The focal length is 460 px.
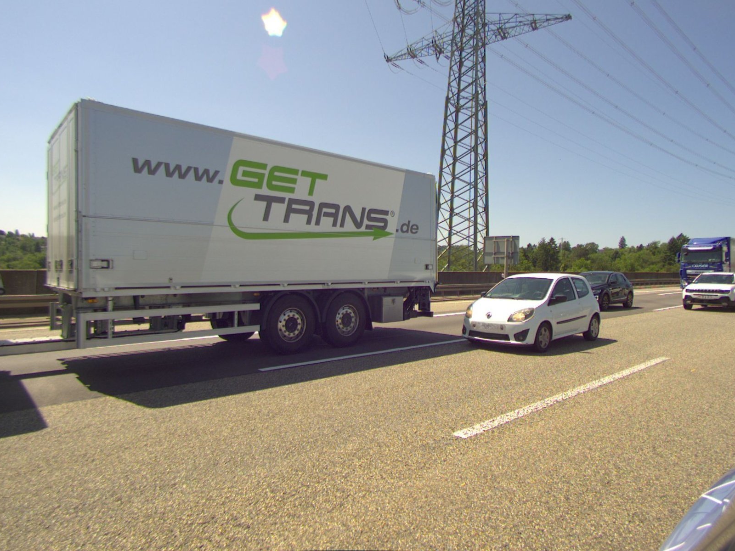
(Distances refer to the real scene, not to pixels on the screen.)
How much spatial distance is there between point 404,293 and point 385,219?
2.16 metres

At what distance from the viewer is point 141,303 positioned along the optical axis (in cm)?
680

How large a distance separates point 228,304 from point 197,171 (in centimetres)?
232

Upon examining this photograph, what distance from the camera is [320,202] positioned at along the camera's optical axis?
8.41 metres

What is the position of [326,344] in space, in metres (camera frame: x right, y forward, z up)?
(-0.82, 9.15, -1.33)

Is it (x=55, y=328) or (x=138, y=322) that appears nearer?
(x=55, y=328)

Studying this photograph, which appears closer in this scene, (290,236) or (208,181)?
(208,181)

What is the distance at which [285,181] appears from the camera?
7.89 metres

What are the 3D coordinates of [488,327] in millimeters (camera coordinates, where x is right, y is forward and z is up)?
(2286, 8759, -947)

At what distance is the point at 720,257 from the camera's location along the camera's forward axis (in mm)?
32004

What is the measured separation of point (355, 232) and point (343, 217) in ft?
1.34

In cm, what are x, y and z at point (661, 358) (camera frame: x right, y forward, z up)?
(502, 803, -138)

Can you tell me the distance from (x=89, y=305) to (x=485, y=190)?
6605 cm

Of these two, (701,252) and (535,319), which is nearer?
(535,319)

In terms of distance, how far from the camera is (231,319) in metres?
9.47

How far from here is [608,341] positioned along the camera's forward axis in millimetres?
9955

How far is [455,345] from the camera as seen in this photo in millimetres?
9301

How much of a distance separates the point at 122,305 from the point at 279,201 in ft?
9.64

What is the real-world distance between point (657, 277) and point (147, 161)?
53.8 metres

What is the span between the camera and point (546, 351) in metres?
8.71

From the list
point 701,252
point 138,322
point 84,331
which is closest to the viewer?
point 84,331

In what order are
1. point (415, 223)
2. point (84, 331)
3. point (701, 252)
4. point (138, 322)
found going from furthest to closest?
point (701, 252) > point (415, 223) > point (138, 322) > point (84, 331)

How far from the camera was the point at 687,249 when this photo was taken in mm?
33403
